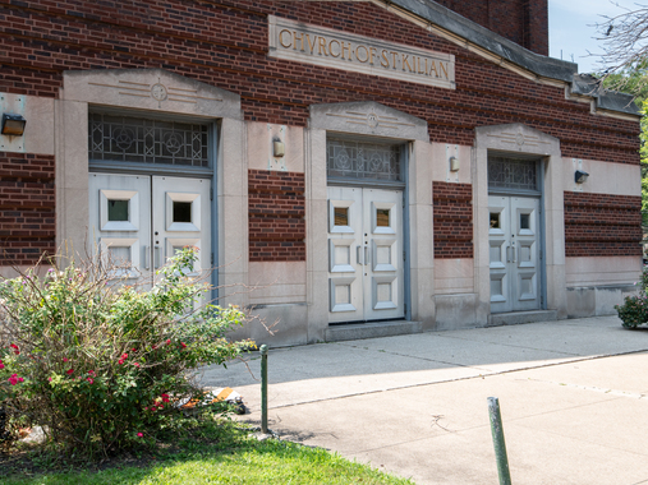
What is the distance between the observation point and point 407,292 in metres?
12.4

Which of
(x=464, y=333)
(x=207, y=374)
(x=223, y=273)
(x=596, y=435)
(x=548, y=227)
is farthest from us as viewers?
(x=548, y=227)

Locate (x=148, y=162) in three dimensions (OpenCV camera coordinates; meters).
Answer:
(-2.54, -1.16, 10.02)

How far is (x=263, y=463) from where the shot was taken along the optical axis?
4.88 metres

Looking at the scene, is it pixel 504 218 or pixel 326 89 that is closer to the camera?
pixel 326 89

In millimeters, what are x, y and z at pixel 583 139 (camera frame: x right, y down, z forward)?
(5783, -2293, 15087)

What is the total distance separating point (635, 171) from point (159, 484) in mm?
14851

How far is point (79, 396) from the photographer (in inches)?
197

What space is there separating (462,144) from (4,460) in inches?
393

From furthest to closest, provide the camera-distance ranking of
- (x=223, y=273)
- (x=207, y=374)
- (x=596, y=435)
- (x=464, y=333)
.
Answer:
(x=464, y=333)
(x=223, y=273)
(x=207, y=374)
(x=596, y=435)

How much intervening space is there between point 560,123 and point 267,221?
7.53 m

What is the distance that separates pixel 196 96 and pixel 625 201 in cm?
1074

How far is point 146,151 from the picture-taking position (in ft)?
32.9

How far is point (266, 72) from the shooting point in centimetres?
1078

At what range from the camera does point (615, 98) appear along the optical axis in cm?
1552

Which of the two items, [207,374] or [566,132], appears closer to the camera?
[207,374]

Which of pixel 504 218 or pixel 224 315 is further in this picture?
pixel 504 218

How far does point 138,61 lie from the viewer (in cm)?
973

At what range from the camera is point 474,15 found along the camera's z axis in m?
17.7

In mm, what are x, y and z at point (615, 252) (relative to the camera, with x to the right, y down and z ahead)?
(6724, 222, 15638)

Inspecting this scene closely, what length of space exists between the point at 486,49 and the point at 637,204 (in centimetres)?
590

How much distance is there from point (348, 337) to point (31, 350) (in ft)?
22.1

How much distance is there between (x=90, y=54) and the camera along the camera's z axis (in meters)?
9.35
